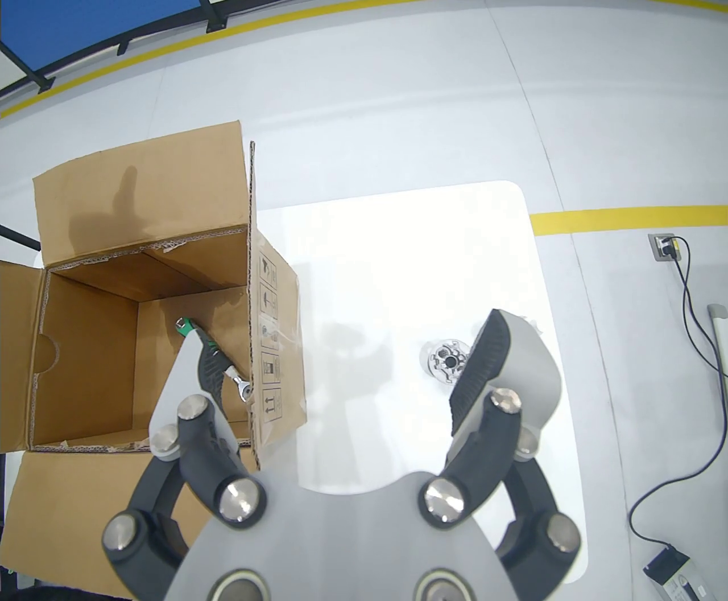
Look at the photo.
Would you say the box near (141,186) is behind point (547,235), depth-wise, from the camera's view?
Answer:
No
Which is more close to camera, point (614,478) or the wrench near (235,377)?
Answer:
wrench near (235,377)
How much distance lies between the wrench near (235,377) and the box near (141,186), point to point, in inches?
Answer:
11.0
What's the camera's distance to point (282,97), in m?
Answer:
1.397
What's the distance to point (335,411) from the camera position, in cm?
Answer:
40.4
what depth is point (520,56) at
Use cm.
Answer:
131.0
